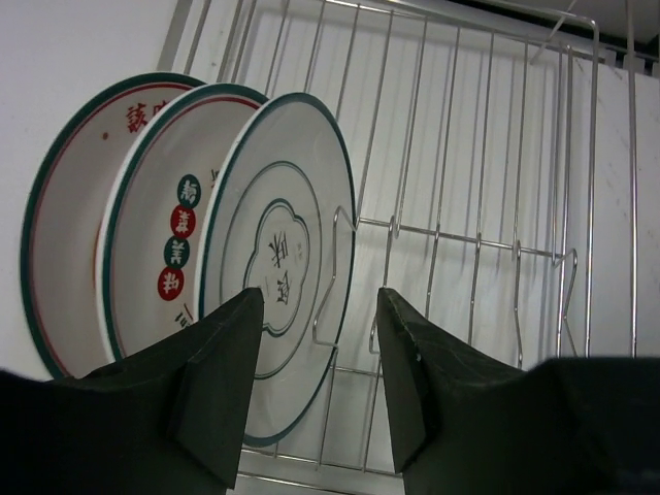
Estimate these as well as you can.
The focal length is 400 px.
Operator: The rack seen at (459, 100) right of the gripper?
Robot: Yes.
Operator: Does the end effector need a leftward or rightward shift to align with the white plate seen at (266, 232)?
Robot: Left.
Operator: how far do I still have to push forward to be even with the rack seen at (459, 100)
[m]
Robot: 0.245 meters.
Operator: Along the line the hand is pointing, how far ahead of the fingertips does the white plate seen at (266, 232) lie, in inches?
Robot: 2.1 inches.
